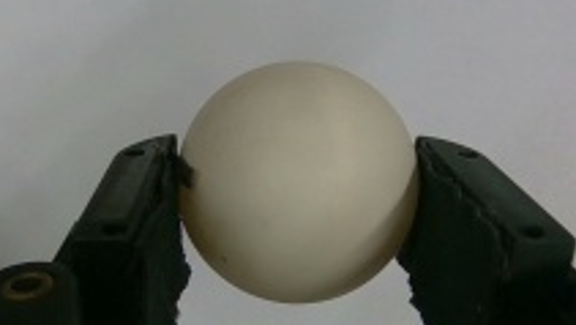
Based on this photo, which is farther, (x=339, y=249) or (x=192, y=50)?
(x=192, y=50)

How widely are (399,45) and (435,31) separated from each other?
1.7 cm

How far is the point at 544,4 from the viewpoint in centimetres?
28.1

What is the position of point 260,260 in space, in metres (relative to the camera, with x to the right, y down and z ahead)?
(-0.004, 0.015, 0.093)

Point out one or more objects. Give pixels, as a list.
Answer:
- small cream-white ball (298, 178)

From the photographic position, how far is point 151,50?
27.3cm

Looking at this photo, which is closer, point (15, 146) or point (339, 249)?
point (339, 249)

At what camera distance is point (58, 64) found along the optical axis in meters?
0.27

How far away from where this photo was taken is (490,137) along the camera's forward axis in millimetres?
273

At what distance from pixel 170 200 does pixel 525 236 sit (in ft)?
0.17

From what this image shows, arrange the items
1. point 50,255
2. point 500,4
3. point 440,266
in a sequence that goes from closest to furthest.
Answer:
point 440,266
point 50,255
point 500,4

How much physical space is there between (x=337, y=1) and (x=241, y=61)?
52 millimetres

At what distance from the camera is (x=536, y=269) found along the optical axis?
0.242 ft

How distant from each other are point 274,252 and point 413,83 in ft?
0.65

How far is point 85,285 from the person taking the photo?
0.07 meters

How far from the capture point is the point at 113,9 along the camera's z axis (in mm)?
274

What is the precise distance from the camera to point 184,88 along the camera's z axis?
0.27 meters

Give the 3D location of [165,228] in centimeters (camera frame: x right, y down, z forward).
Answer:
(-1.9, 1.0, 8.8)
